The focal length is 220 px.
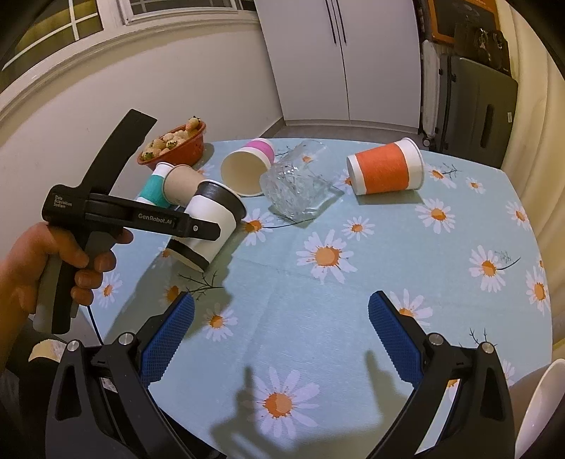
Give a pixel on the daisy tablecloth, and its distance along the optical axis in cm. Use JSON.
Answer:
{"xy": [353, 318], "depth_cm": 17.8}

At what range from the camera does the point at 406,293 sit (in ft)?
0.585

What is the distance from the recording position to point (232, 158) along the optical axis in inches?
11.28

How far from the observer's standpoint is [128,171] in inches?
24.60

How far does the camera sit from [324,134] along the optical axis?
1.370 meters

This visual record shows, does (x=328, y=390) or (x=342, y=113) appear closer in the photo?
(x=328, y=390)

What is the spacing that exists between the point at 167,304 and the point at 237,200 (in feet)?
0.499

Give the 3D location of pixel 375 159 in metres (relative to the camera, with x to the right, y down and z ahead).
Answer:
(0.116, -0.091, 0.234)

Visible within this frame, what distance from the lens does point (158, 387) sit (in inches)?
6.21

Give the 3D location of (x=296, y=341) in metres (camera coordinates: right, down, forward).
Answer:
(0.014, 0.095, 0.176)

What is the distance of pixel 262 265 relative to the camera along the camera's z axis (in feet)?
0.784

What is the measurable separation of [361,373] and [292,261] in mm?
136

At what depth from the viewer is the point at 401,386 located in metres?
0.125

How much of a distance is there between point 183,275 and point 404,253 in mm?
263

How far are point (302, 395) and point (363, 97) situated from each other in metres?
1.549

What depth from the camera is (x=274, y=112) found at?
143.5cm

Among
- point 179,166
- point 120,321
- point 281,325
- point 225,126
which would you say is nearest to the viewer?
point 281,325

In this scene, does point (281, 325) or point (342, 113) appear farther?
point (342, 113)
